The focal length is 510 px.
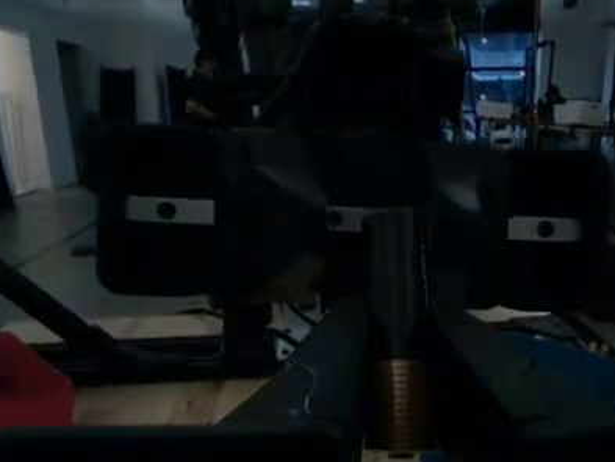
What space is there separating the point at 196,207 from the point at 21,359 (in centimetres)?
43.3

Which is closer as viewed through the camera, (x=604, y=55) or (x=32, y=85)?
(x=604, y=55)

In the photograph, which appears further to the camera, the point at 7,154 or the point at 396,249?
the point at 7,154

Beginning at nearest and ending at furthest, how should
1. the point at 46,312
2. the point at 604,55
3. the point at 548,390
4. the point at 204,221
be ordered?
the point at 548,390, the point at 204,221, the point at 46,312, the point at 604,55

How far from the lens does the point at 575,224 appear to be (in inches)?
7.47

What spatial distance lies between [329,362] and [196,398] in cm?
49.4

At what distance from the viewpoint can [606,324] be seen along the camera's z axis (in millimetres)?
2399

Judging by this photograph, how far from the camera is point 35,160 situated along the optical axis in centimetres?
541.8

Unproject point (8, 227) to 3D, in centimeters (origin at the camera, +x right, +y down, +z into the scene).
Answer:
(-258.2, -2.5, 456.9)

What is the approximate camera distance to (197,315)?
2.327 ft

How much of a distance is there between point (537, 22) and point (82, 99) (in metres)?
4.689

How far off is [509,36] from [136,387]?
545.0 centimetres

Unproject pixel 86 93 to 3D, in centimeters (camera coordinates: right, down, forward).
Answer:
(-224.1, -140.6, 534.1)

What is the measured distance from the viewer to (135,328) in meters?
0.685

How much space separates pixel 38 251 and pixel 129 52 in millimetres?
2362

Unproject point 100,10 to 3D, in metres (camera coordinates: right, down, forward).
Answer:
(-2.034, -2.185, 5.163)

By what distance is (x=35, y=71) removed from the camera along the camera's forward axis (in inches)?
210.86

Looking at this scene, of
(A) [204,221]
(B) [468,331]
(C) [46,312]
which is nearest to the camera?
(B) [468,331]

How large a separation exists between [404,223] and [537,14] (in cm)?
577.2

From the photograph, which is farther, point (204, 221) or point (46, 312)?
point (46, 312)

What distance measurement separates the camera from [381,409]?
90 millimetres

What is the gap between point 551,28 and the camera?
16.161ft

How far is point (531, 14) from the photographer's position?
4963 mm
